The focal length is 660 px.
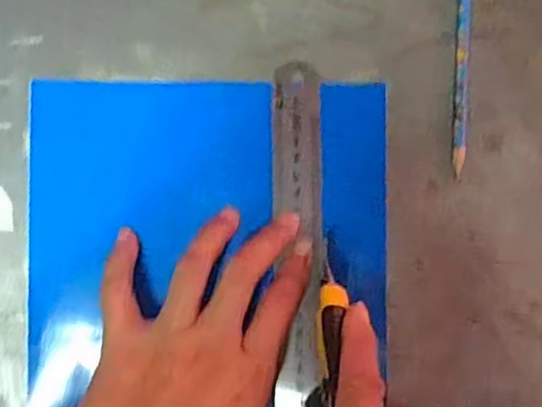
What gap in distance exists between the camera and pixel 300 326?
37.5cm

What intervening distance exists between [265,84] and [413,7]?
0.098m

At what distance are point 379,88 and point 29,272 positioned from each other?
0.725ft

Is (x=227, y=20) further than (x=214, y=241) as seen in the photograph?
Yes

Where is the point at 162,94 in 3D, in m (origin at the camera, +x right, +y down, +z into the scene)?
(-0.061, -0.062, 0.388)

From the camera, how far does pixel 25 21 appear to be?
1.279 ft

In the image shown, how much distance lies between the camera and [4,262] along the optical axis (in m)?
0.380

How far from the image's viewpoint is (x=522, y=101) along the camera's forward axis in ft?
1.275

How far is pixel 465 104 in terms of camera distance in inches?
15.03

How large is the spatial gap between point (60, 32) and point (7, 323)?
0.165m

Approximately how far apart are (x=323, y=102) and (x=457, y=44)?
8.6 cm

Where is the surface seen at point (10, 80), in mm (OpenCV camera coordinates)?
(-143, -67, 387)

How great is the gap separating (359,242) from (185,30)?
0.514 ft

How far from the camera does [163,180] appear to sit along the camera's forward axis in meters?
0.387

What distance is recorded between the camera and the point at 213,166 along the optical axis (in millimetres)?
386

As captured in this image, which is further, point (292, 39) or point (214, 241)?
point (292, 39)

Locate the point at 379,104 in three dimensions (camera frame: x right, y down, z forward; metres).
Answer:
(0.063, -0.057, 0.384)

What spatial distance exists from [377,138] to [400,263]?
0.240 ft

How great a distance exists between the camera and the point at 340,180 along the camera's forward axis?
38.1 centimetres

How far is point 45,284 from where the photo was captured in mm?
374
